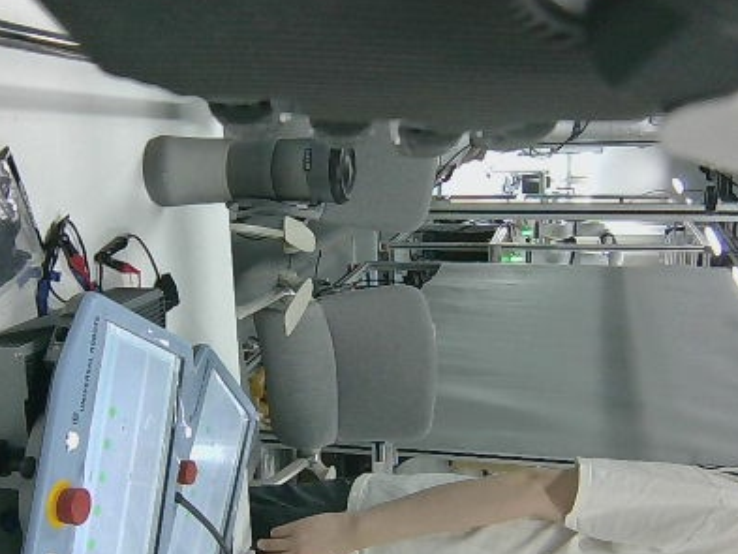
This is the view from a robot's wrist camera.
| nearer of the spot at [500, 494] and the spot at [29, 286] | the spot at [29, 286] |
| nearer of the spot at [248, 406] and the spot at [453, 15] | the spot at [453, 15] |
| nearer of the spot at [104, 211] and the spot at [718, 51] | the spot at [718, 51] |
| the spot at [47, 183] range from camera | 823 millimetres |
| true distance the spot at [500, 494] to the spot at [248, 406] | 390 millimetres |
| Euclidean the spot at [718, 51]–the spot at [104, 211] | 886 millimetres |
